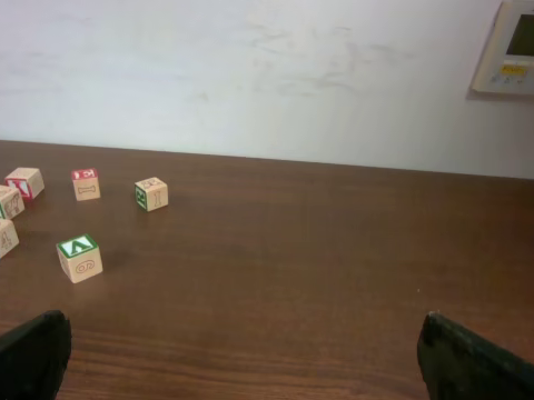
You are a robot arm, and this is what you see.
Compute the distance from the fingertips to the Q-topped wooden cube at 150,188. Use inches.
14.8 inches
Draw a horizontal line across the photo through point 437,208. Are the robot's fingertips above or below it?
below
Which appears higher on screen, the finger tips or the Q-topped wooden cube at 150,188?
the Q-topped wooden cube at 150,188
